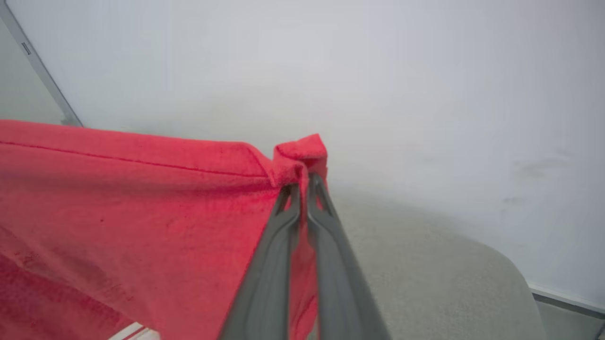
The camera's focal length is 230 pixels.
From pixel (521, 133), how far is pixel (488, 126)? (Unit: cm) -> Approximately 5.8 centimetres.
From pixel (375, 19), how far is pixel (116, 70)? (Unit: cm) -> Approximately 71.2 centimetres.
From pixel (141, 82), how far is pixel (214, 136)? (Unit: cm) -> Approximately 25.3 centimetres.
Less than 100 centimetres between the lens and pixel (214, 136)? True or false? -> True.
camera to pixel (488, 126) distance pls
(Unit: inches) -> Approximately 16.4 inches.
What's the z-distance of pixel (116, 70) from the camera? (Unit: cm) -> Approximately 64.8 centimetres.
